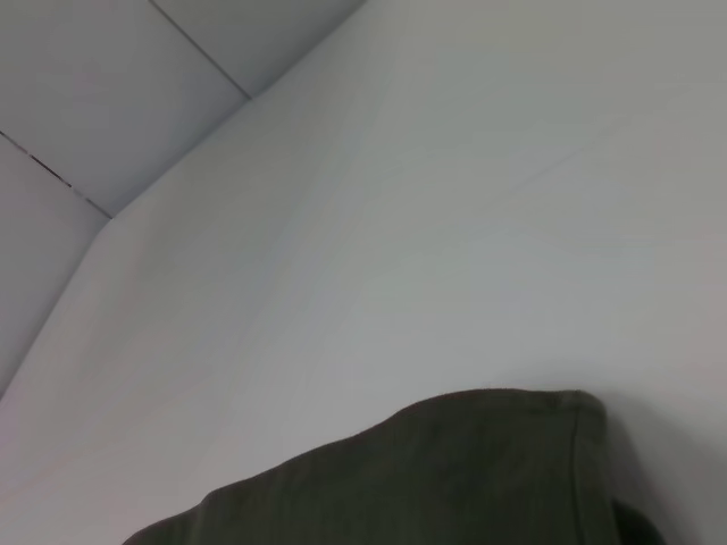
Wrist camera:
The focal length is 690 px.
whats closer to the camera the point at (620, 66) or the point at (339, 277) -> The point at (620, 66)
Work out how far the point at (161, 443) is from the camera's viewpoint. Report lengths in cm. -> Roughly 49.1 cm
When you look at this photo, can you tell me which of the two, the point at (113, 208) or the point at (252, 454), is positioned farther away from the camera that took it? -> The point at (113, 208)
